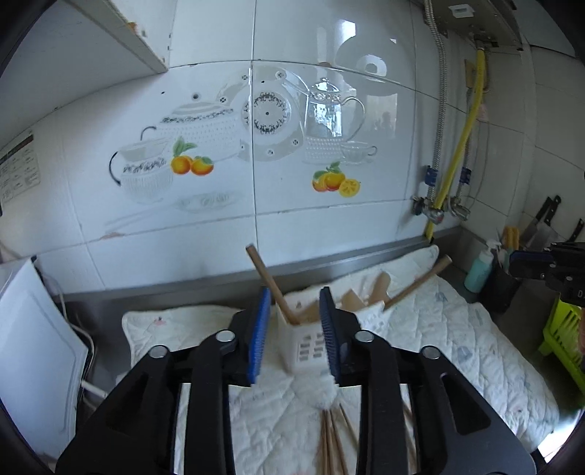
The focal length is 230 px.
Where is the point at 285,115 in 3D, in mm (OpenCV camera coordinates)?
(-14, -184, 309)

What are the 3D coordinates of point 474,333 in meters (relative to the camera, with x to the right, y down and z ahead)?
(0.414, 0.225, 0.358)

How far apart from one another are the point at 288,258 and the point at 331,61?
0.37m

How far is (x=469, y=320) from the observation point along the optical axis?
39.4cm

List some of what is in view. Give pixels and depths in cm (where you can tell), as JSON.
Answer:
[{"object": "green rack", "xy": [563, 336]}, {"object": "white appliance", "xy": [33, 347]}, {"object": "wooden handle", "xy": [271, 281]}, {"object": "white slotted utensil holder", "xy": [305, 342], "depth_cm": 28.8}, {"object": "teal bottle", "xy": [479, 272], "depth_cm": 47.1}, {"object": "white quilted cloth", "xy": [457, 336], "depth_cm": 36.5}]

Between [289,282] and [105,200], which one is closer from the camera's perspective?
[105,200]

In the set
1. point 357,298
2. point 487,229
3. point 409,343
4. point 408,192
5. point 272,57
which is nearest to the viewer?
point 272,57

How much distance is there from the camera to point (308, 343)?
0.957 ft

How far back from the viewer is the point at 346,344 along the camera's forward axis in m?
0.07

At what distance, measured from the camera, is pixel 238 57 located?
0.795 feet

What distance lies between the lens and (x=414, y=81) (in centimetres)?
33.8

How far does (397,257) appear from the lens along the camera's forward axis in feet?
1.66

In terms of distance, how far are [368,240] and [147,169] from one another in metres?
0.45

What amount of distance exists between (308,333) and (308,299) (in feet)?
0.21

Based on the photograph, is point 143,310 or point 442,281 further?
point 442,281

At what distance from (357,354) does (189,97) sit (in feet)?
1.12

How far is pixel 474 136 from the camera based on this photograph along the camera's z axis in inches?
18.05

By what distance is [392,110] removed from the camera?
0.36 meters
